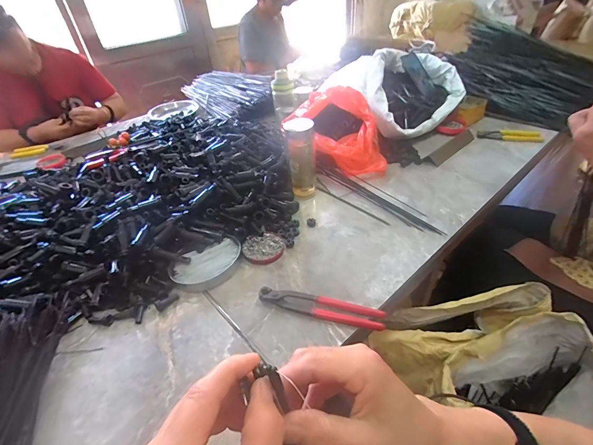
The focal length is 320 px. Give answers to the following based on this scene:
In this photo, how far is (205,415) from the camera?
16.6 cm

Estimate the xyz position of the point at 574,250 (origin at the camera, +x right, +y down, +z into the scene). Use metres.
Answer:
(0.684, 0.068, 0.779)

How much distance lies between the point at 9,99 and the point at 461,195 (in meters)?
1.487

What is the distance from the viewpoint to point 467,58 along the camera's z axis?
3.456ft

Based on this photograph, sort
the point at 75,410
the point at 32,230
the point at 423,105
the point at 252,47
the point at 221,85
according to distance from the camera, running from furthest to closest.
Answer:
the point at 252,47
the point at 221,85
the point at 423,105
the point at 32,230
the point at 75,410

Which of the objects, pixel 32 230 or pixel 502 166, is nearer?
pixel 32 230

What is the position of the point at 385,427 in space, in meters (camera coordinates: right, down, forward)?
(0.060, 0.139, 0.214)

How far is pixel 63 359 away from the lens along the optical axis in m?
0.467

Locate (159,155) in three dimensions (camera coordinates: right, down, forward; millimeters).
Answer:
(-309, -151, 710)

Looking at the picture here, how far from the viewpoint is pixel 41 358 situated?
0.444m

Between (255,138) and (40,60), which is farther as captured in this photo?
(40,60)

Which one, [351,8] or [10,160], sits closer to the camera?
[10,160]

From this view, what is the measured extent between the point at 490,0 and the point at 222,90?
1.948m

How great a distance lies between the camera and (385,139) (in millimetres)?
888

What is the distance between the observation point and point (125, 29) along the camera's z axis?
1.711 metres

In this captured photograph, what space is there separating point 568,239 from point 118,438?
98.1 cm

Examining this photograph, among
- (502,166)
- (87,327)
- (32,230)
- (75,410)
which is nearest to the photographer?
(75,410)

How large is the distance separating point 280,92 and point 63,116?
78.7cm

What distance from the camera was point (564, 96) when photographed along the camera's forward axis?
910 millimetres

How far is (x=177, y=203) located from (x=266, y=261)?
8.81 inches

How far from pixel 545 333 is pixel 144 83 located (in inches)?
84.36

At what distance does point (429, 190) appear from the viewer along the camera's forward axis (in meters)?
0.750

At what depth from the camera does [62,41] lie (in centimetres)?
159.5
